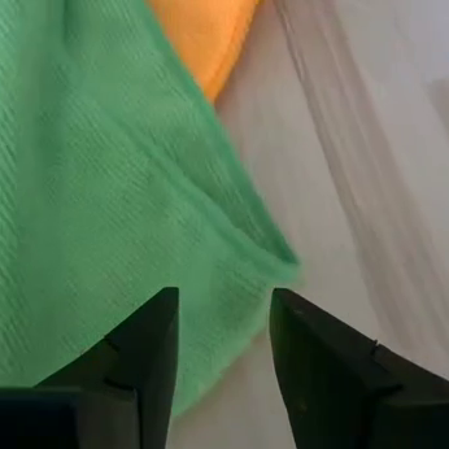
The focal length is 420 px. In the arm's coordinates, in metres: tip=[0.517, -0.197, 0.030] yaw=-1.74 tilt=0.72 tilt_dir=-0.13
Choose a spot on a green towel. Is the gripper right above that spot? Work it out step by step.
Green towel: at (8, 182)
Spot straight below the gripper: (222, 323)
Error right in the image ≈ -0.062 m
Error up in the image ≈ 0.038 m
Image right, in the arm's axes = (cos(yaw), sin(yaw)) = (cos(-1.74), sin(-1.74)) = (-0.168, -0.986)
Image up, in the arm's axes = (-sin(yaw), cos(yaw)) = (0.986, -0.168)
Move = error right × image right + error up × image up = -0.062 × (-0.168, -0.986) + 0.038 × (0.986, -0.168) = (0.048, 0.055) m
Goal = tip + move = (0.517, -0.197) + (0.048, 0.055) = (0.565, -0.142) m
Distance to move = √(0.048² + 0.055²) = 0.073 m
Lined up (within 0.02 m)? 0.073 ≥ 0.02, so no
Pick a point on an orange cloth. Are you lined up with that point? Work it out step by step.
Orange cloth: at (204, 24)
Spot straight below the gripper: (222, 323)
Error right in the image ≈ -0.003 m
Error up in the image ≈ 0.106 m
Image right, in the arm's axes = (cos(yaw), sin(yaw)) = (cos(-1.74), sin(-1.74)) = (-0.168, -0.986)
Image up, in the arm's axes = (-sin(yaw), cos(yaw)) = (0.986, -0.168)
Move = error right × image right + error up × image up = -0.003 × (-0.168, -0.986) + 0.106 × (0.986, -0.168) = (0.105, -0.015) m
Goal = tip + move = (0.517, -0.197) + (0.105, -0.015) = (0.622, -0.212) m
Distance to move = √(0.105² + (-0.015)²) = 0.106 m
Lined up (within 0.02 m)? 0.106 ≥ 0.02, so no
